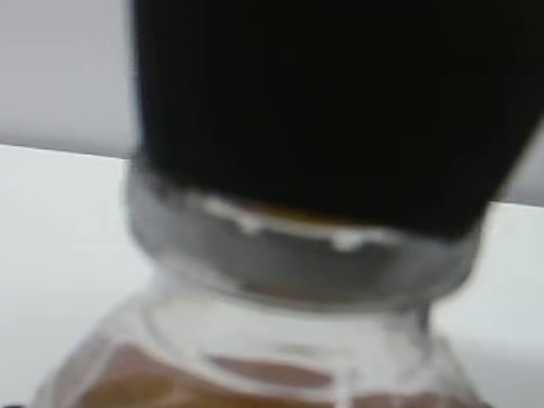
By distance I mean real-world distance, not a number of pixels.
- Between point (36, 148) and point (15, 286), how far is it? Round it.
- 0.25 m
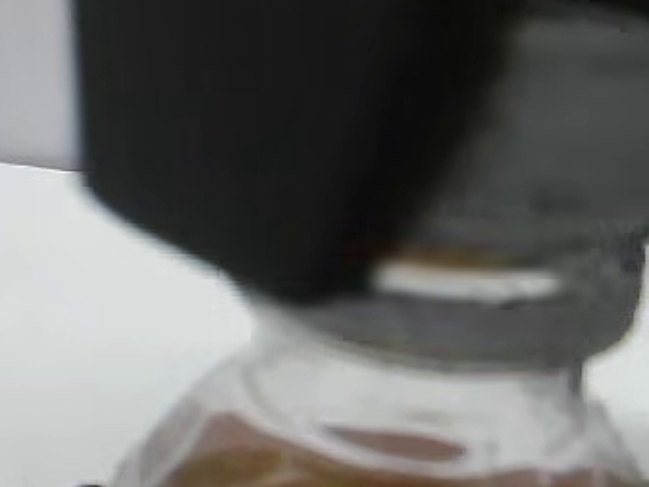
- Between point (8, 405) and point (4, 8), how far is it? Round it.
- 0.35 m
